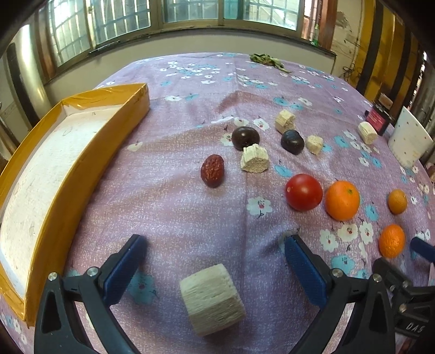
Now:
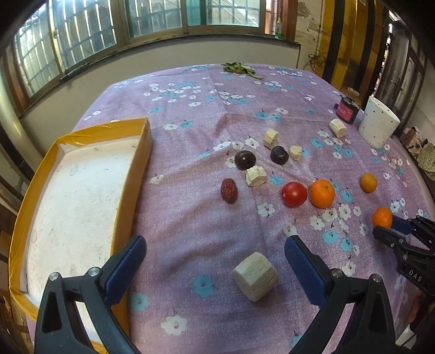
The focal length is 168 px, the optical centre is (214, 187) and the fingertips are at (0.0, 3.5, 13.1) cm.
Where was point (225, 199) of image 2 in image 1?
[205, 181]
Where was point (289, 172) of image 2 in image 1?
[302, 164]
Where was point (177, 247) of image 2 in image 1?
[126, 229]
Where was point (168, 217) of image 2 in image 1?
[129, 189]
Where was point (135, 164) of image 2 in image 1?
[111, 125]
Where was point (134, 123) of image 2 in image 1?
[132, 88]
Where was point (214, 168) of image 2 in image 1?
[204, 143]
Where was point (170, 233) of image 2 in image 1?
[125, 209]
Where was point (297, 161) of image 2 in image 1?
[315, 155]
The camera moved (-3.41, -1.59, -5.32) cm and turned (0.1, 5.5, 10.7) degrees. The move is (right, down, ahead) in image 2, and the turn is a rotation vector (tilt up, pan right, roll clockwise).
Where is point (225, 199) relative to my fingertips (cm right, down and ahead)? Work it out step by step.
In image 1: (205, 181)
Lens distortion: small
Without the rotation = (205, 181) rotated by (-0.1, -5.5, -10.7) degrees = (188, 185)
Shift in x = 188 − 225 = -37 px
Pixels from centre = 188 − 214 = -26 px
Depth = (focal length × move right − pixels from centre × move ahead) ÷ shift = (168 × (-3.41) − (-26) × (-5.32)) ÷ (-37) = (-572.88 − 138.32) ÷ (-37) = -711.2 ÷ (-37) = 19.2 cm
Right of the camera = (x − centre x) × depth ÷ focal length = (225 − 214) × 19.2 ÷ 168 = 1.3 cm
Down from the camera = (y − centre y) × depth ÷ focal length = (199 − 187) × 19.2 ÷ 168 = 1.4 cm
From the fingertips = (right, down, depth) − fingertips = (1.3, 1.4, 19.2) − (0.0, 3.5, 13.1) = (1.3, -2.1, 6.1) cm
Between the fingers? no
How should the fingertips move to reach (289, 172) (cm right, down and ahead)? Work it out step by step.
In image 1: (302, 164)
Lens distortion: too large to triangulate
Estimated depth ≈ 20.9 cm
Right of the camera ≈ 10.0 cm
Down from the camera ≈ -2.0 cm
From the fingertips = (right, down, depth) − fingertips = (10.0, -2.0, 20.9) − (0.0, 3.5, 13.1) = (10.0, -5.5, 7.8) cm
Between the fingers? no
